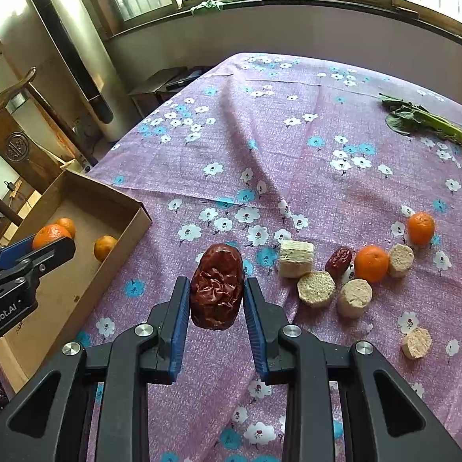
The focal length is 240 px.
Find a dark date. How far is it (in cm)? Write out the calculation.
Location: (216, 287)
Edge pixels: (190, 285), (242, 288)
Size in the image = sqrt((242 - 190)^2 + (288 - 285)^2) = 52 px
Actual size ≈ 2.5 cm
Distance = focal length * actual size / size in the image = 240 * 2.5 / 52 = 11.5 cm
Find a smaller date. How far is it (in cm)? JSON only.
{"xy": [337, 264], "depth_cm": 19.3}
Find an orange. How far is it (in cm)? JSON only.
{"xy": [370, 261], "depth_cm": 17.8}
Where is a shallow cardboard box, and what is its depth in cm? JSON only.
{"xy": [67, 295], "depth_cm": 26.3}
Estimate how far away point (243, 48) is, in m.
1.084
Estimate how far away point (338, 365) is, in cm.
6.2
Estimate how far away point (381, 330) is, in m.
0.161
